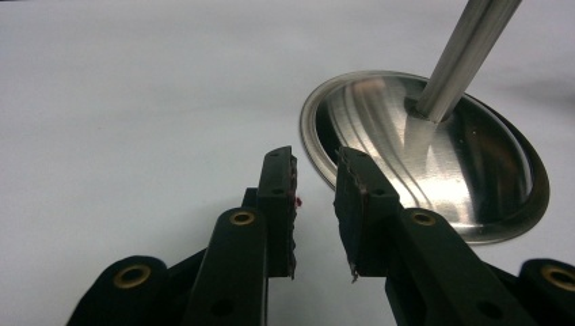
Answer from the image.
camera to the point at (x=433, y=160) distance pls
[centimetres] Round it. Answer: It's roughly 17 centimetres from the lens.
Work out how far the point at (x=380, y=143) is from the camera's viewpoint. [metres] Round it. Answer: Approximately 0.17 metres.
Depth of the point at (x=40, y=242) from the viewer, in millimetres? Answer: Roughly 119 millimetres from the viewpoint.
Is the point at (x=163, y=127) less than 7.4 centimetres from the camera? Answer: No.
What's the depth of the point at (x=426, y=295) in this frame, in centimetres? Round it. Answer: Around 5 centimetres.
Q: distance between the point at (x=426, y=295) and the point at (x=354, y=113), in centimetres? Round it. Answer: The distance is about 15 centimetres.
